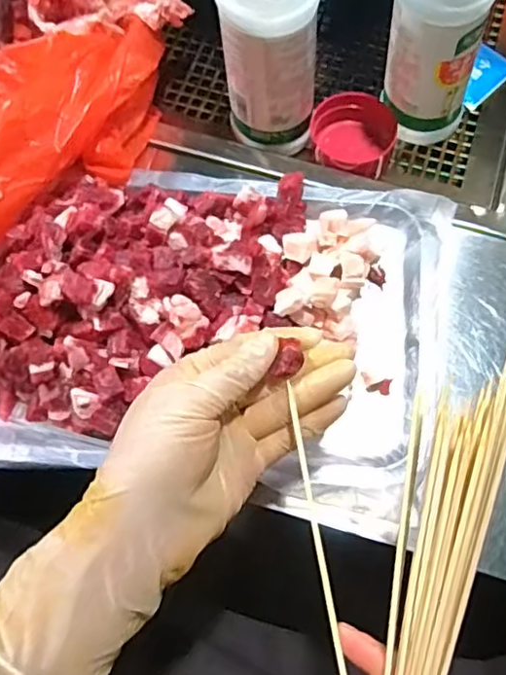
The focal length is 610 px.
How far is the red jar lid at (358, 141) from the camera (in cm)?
47.3
